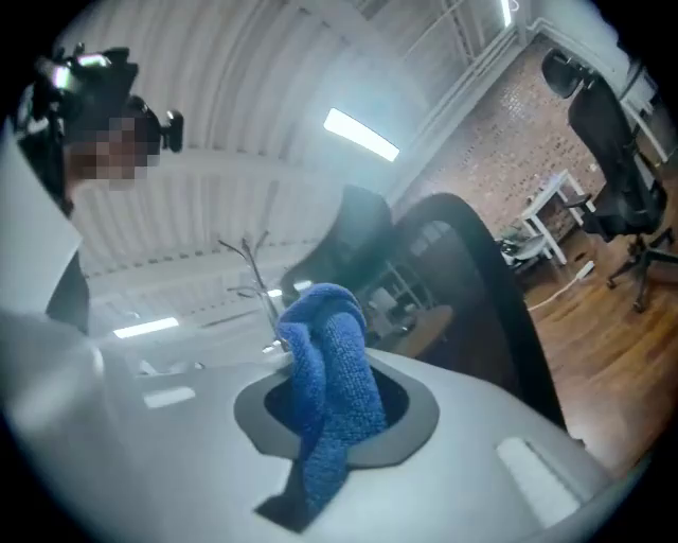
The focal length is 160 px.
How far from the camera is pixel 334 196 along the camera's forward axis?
2709 millimetres

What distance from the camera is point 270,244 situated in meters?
2.854

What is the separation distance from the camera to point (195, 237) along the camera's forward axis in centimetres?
176.5

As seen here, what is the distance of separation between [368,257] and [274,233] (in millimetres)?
2740

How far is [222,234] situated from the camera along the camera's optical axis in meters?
2.049

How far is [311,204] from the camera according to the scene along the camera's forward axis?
8.542 ft

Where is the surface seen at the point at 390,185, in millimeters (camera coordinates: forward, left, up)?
(2542, -874, 1459)

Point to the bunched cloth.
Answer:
(333, 392)

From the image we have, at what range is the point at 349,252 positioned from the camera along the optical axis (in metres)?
0.345

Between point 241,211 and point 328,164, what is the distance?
1415 millimetres

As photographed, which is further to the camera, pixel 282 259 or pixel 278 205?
pixel 282 259

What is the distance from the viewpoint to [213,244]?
205.3 cm

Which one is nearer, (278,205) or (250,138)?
(250,138)

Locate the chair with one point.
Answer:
(466, 277)

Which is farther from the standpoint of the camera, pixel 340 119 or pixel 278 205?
pixel 278 205

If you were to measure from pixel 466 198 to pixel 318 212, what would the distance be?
2468mm

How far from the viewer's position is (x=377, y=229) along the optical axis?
288 millimetres

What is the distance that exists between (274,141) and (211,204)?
1077 mm

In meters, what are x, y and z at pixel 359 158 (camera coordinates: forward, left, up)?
(2.143, -0.294, 1.672)
